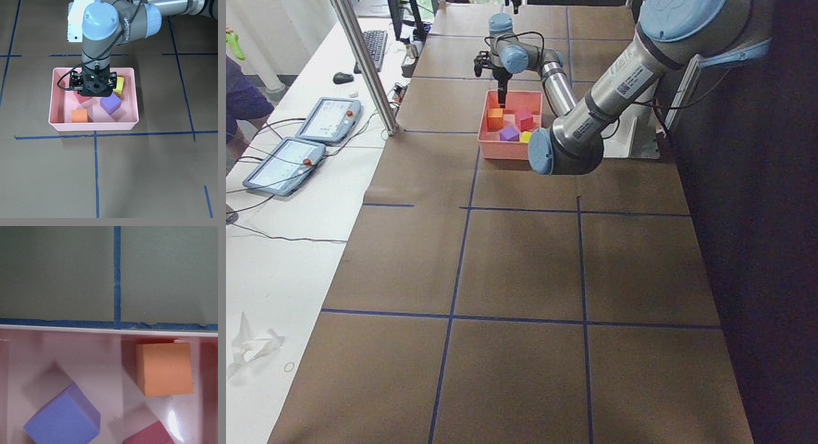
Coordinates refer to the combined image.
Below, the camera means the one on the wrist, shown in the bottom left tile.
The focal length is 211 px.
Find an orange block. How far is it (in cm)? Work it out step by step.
Pixel: (165, 369)
Opposite edges: (162, 343), (165, 395)
Apparent size = √((165 − 162)² + (395 − 343)²) = 52 px
Real size ≈ 6.1 cm
Depth = focal length × real size / apparent size = 211 × 6.1 / 52 = 24.8 cm
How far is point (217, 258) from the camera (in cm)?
33.0
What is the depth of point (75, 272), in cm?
30.6
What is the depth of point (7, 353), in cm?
29.1
